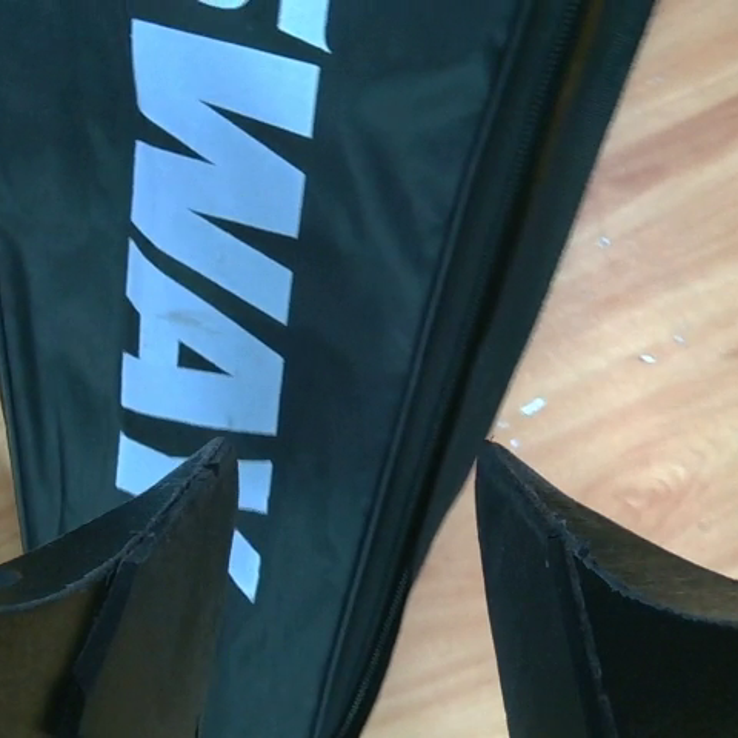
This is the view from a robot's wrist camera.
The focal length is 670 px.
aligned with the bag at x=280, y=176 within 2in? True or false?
true
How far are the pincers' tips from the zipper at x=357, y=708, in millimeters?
122mm
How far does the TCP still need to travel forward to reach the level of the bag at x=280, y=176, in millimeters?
70mm
